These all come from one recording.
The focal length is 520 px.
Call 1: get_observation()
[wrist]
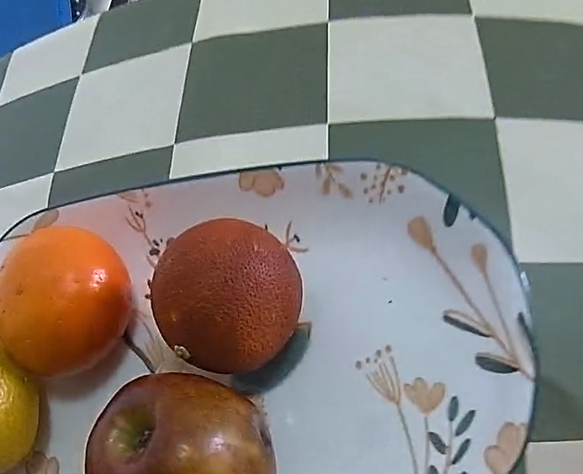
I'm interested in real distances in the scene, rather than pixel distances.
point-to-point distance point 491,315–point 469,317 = 1.0 centimeters
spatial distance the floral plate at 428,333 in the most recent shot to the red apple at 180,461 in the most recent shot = 10.4 centimeters
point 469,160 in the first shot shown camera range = 22.5 centimeters
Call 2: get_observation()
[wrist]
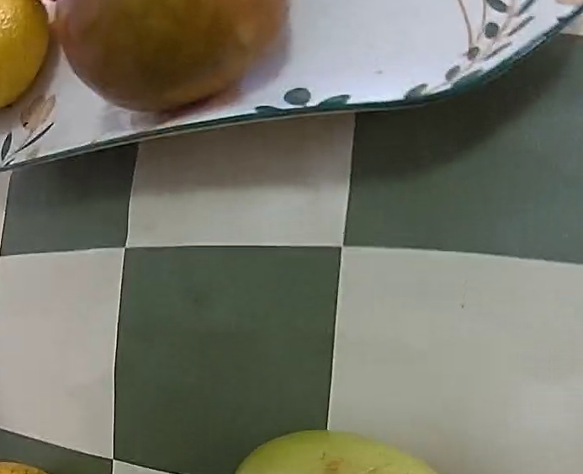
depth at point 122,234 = 17.9 centimeters
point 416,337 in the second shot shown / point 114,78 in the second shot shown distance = 11.0 centimeters
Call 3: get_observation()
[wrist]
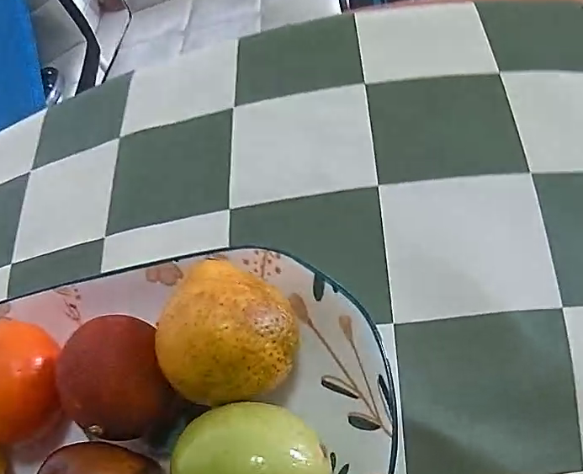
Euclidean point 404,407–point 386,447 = 3.5 centimeters
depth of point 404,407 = 21.0 centimeters
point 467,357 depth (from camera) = 21.3 centimeters
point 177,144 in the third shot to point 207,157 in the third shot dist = 2.6 centimeters
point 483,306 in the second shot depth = 12.9 centimeters
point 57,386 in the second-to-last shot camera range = 17.9 centimeters
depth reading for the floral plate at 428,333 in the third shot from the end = 19.0 centimeters
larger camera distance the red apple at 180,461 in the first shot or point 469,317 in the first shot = Point 469,317 in the first shot
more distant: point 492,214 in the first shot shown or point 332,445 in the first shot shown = Point 492,214 in the first shot shown
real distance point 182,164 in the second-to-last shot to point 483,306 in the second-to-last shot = 10.7 centimeters
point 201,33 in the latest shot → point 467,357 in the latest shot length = 78.8 centimeters
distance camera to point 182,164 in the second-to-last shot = 17.5 centimeters
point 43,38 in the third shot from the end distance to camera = 34.4 centimeters
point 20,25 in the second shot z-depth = 17.5 centimeters
